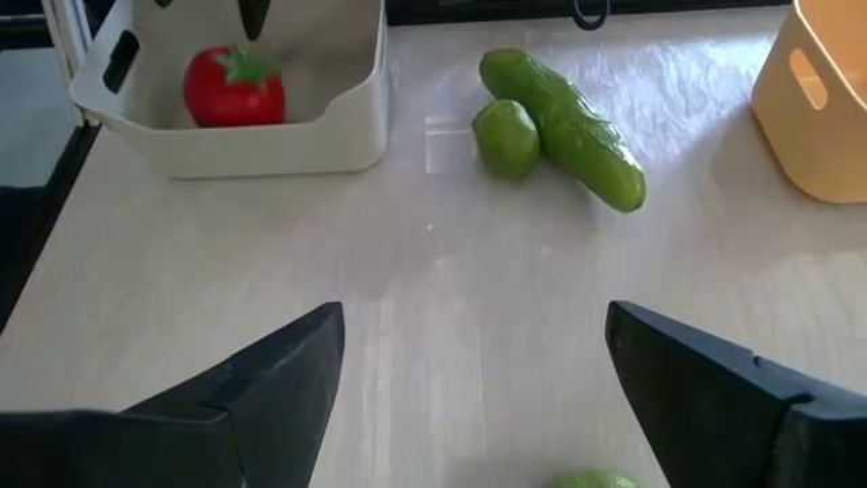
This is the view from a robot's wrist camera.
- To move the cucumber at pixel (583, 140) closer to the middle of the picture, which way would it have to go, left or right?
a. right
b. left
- b
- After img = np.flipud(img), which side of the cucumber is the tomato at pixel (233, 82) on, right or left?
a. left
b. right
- a
